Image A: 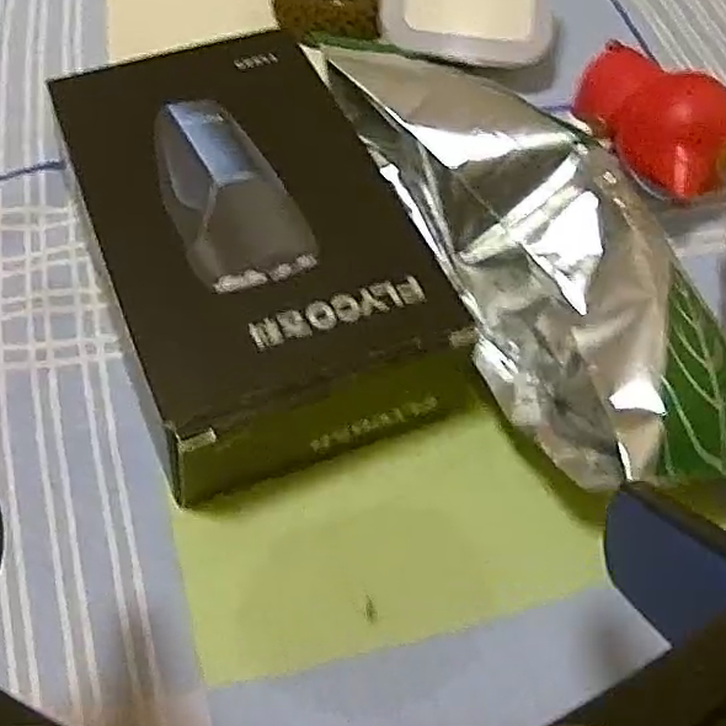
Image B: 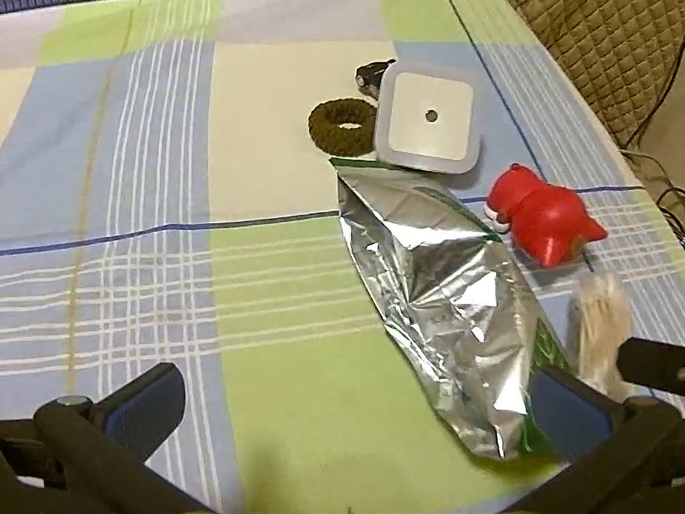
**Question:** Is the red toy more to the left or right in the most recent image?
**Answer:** Right.

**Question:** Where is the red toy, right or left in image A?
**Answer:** Right.

